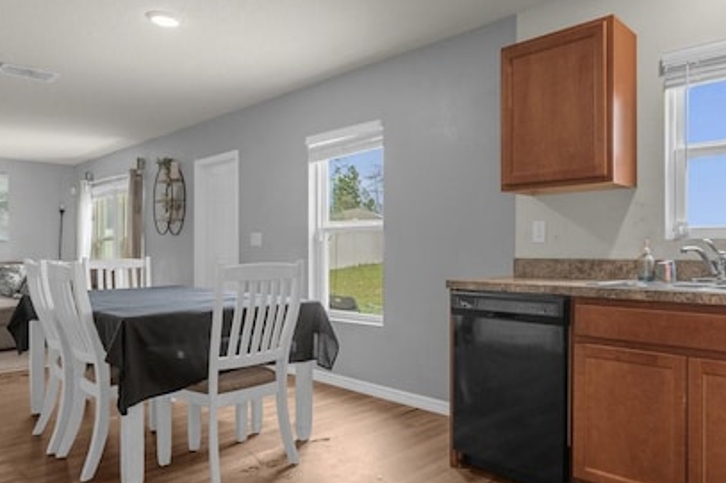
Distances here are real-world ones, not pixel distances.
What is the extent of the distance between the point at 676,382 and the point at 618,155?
1.08 meters

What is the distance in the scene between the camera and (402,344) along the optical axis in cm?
382

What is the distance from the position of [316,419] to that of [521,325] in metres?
1.65

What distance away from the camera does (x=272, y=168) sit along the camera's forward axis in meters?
5.07

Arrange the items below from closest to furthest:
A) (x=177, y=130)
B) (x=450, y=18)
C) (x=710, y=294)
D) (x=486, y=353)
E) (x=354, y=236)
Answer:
(x=710, y=294)
(x=486, y=353)
(x=450, y=18)
(x=354, y=236)
(x=177, y=130)

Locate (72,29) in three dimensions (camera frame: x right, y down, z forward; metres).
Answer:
(-1.70, -1.25, 3.70)

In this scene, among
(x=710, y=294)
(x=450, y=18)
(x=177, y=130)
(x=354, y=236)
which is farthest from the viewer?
(x=177, y=130)

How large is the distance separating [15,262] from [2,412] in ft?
16.8

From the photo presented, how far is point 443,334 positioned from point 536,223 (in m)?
0.95

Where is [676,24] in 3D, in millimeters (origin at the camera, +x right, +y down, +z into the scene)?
(1454, -1005, 2543)

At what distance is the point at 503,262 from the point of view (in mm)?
3224

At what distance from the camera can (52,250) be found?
8.79 meters

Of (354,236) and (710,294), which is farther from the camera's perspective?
(354,236)

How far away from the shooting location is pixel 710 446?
1.78 meters

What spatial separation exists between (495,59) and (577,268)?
132cm

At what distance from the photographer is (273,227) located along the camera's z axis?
504cm

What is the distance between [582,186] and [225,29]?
233 centimetres

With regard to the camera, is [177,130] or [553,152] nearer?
[553,152]

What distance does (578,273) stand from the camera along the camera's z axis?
2.84 metres

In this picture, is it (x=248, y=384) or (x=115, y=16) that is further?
(x=115, y=16)

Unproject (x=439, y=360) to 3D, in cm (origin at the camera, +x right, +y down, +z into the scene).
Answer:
(49, 76, 356)

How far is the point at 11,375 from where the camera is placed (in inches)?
197

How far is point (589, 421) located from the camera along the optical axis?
6.96ft
